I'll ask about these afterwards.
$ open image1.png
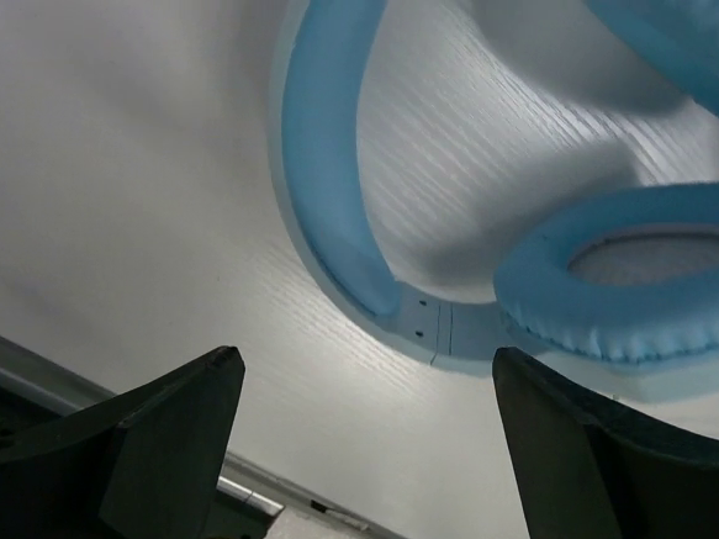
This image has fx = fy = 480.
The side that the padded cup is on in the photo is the right.
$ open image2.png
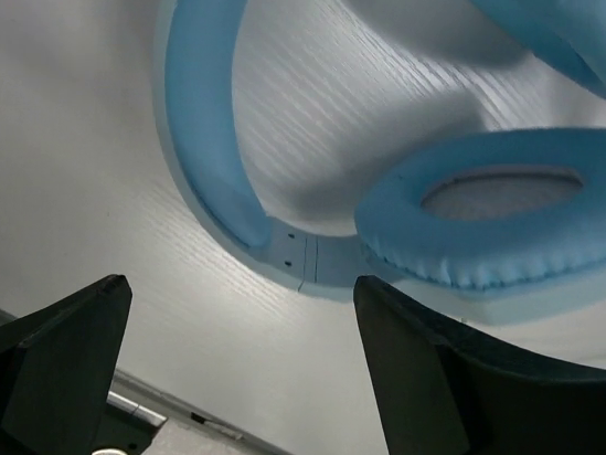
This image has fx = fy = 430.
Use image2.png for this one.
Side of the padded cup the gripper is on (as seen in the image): left
